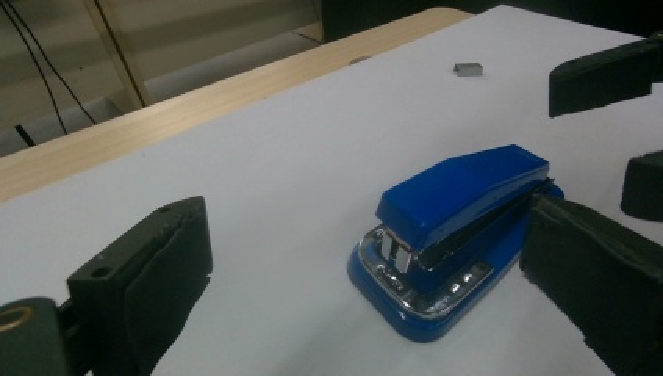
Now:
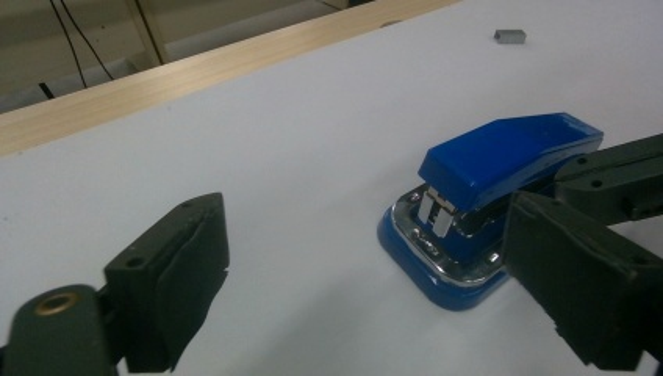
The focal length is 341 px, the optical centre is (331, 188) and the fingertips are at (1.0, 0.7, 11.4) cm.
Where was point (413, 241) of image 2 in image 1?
[378, 277]
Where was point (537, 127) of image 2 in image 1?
[484, 163]
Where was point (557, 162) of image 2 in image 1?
[505, 194]
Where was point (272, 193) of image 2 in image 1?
[245, 235]
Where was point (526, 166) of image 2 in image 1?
[473, 202]
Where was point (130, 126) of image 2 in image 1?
[106, 174]
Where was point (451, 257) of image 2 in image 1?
[415, 290]
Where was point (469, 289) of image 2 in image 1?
[434, 320]
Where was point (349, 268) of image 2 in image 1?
[320, 306]
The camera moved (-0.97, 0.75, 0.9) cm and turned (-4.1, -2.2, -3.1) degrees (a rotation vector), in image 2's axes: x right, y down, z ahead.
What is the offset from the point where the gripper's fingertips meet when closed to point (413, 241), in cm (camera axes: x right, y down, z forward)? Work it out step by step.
In image 1: (378, 277)
Lens distortion: small
Without the rotation = (378, 277) rotated by (4.1, 2.2, 3.1) degrees = (386, 255)
Disparity in x = 386 - 413 = -27 px
Pixels from centre = 386 - 331 = 55 px
Depth = (focal length * move right - pixels from centre * move ahead) / disparity = (341 * (-0.97) - 55 * 0.9) / (-27) = (-330.77 - 49.5) / (-27) = -380.27 / (-27) = 14.1 cm
Right of the camera = (x - centre x) * depth / focal length = (413 - 331) * 14.1 / 341 = 3.4 cm
Down from the camera = (y - centre y) * depth / focal length = (241 - 188) * 14.1 / 341 = 2.2 cm
Offset = (right, down, depth) - fingertips = (3.4, 2.2, 14.1) - (1.0, 0.7, 11.4) = (2.4, 1.5, 2.7) cm
Between the fingers? no
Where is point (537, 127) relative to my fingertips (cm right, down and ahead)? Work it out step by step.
In image 1: (484, 163)
Lens distortion: small
Without the rotation = (484, 163) rotated by (4.1, 2.2, 3.1) degrees = (503, 147)
Disparity in x = 503 - 537 = -34 px
Pixels from centre = 503 - 331 = 172 px
Depth = (focal length * move right - pixels from centre * move ahead) / disparity = (341 * (-0.97) - 172 * 0.9) / (-34) = (-330.77 - 154.8) / (-34) = -485.57 / (-34) = 14.3 cm
Right of the camera = (x - centre x) * depth / focal length = (537 - 331) * 14.3 / 341 = 8.6 cm
Down from the camera = (y - centre y) * depth / focal length = (127 - 188) * 14.3 / 341 = -2.6 cm
Offset = (right, down, depth) - fingertips = (8.6, -2.6, 14.3) - (1.0, 0.7, 11.4) = (7.6, -3.3, 2.9) cm
Between the fingers? no
